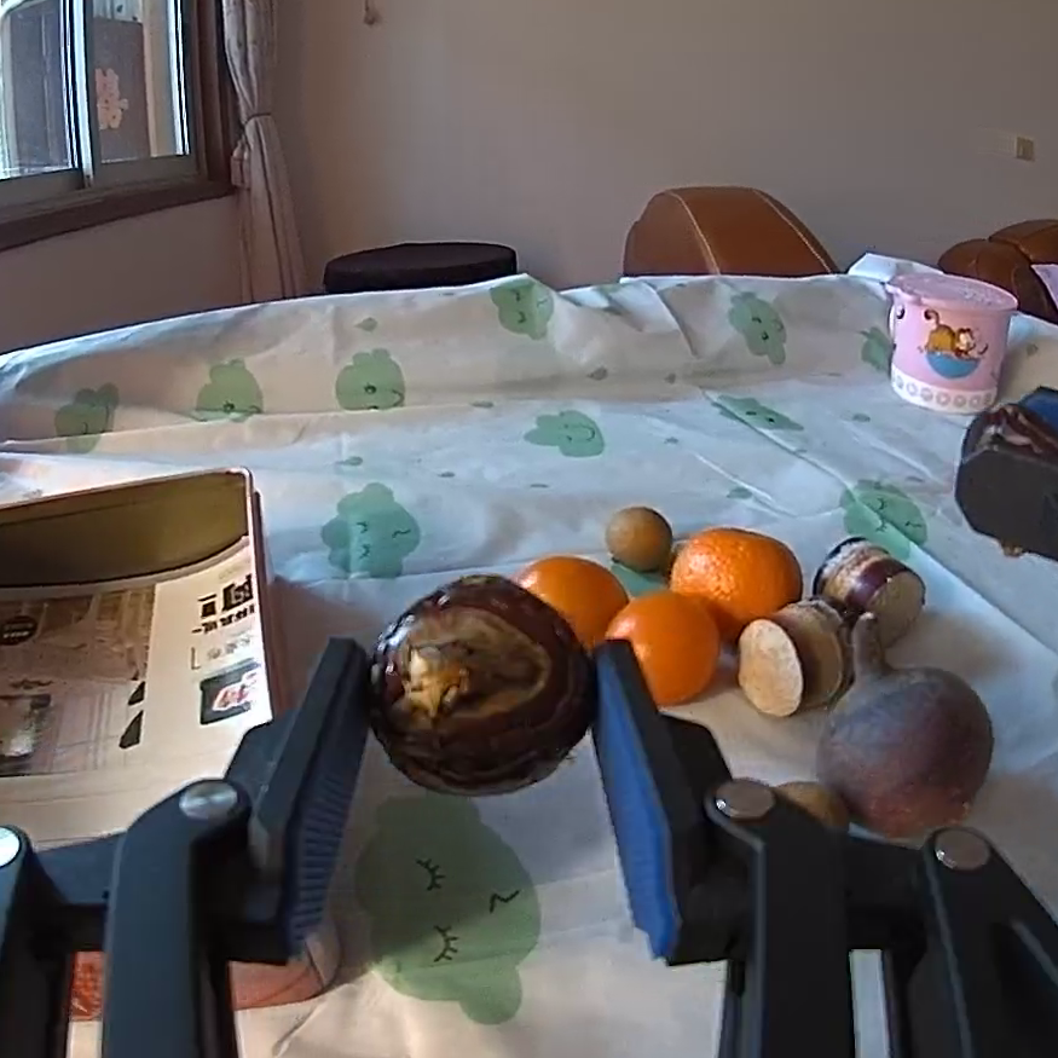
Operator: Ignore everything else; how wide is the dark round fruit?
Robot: 3.5 cm.
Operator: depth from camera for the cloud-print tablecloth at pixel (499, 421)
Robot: 44.3 cm.
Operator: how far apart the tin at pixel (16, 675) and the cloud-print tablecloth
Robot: 30.2 cm.
